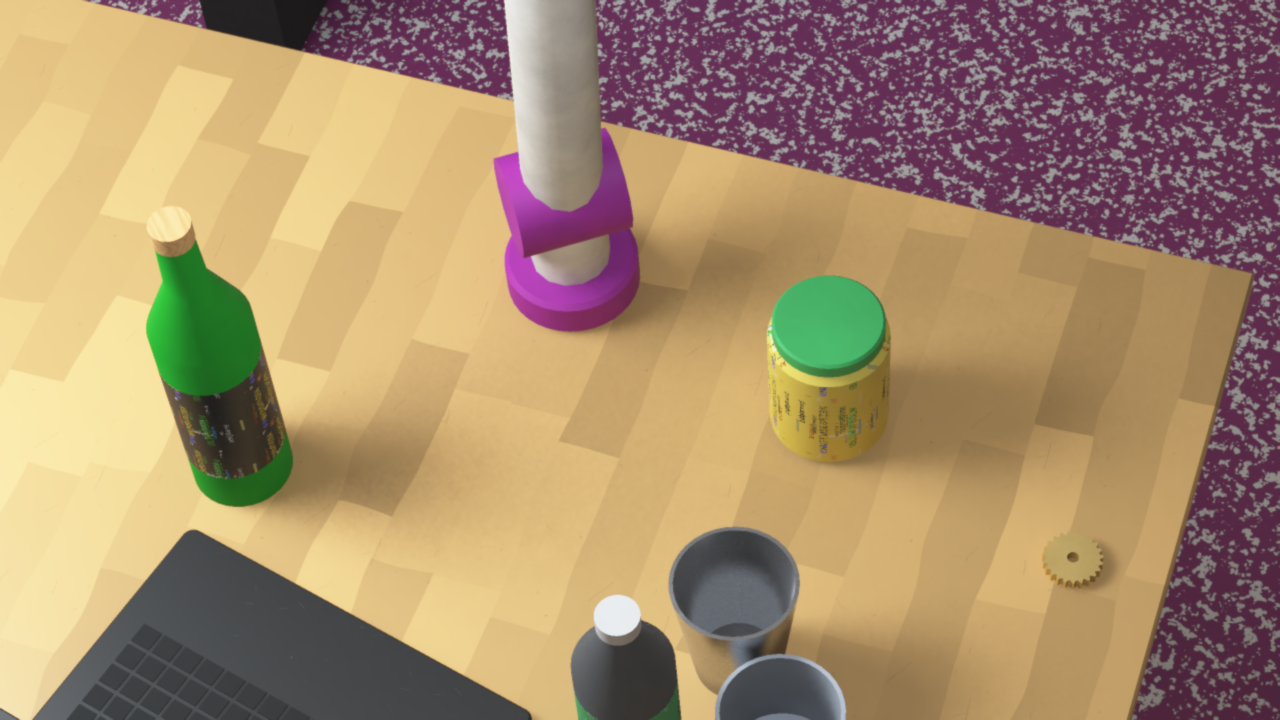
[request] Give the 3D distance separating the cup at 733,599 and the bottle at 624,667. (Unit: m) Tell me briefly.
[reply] Close to 0.21 m.
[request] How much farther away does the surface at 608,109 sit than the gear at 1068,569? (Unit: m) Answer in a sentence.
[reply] My estimate is 1.14 m.
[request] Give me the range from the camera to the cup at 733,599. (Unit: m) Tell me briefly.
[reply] Somewhere near 2.12 m.
